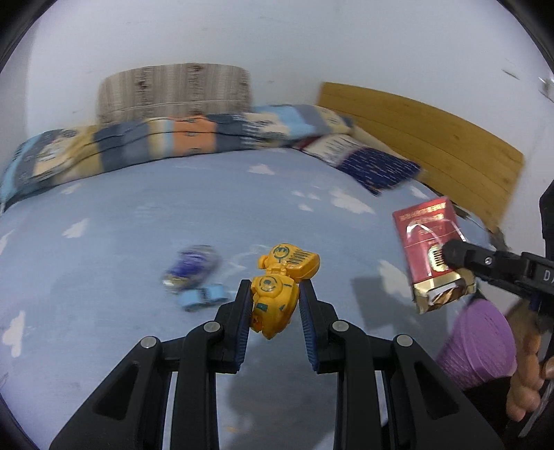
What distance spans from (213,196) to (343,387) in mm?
494

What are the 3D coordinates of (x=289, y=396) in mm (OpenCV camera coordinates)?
(15, 175, 175)

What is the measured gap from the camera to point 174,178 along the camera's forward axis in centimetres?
55.9

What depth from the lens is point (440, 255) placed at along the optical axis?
0.106m

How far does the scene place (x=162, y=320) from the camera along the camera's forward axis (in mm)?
221

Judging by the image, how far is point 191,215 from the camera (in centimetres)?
41.7

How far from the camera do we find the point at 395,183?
2.244 feet

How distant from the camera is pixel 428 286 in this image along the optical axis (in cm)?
10.7

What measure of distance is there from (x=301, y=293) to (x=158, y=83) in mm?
1039

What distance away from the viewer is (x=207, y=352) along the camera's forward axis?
6.4 cm

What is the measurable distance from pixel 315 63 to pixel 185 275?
1.476m

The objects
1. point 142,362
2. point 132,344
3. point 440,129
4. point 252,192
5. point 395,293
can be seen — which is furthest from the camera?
point 440,129

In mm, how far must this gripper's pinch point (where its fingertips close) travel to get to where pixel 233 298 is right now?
160

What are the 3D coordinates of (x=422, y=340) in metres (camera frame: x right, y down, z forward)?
(0.224, 0.165, 0.234)

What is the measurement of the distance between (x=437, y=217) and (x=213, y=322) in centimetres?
15.0

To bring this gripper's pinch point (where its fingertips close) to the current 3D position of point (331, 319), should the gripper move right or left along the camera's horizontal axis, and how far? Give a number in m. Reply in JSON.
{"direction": "right", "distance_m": 0.024}

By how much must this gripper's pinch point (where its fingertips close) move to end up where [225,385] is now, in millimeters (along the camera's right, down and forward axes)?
(-52, 126, 45)

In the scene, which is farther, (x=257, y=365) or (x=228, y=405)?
(x=257, y=365)

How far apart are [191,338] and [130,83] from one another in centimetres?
104.9

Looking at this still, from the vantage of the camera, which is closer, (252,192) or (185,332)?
(185,332)

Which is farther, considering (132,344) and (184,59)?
(184,59)

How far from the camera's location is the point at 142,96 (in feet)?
2.134

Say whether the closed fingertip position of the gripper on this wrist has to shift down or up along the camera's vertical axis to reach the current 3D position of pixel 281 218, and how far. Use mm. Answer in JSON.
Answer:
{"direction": "up", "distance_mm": 61}

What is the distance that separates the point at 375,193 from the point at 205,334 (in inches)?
27.47

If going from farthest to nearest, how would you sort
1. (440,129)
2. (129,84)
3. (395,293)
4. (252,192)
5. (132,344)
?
(440,129), (129,84), (252,192), (395,293), (132,344)

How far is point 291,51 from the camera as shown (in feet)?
3.128

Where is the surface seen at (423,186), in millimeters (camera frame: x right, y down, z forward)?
(633, -193, 736)
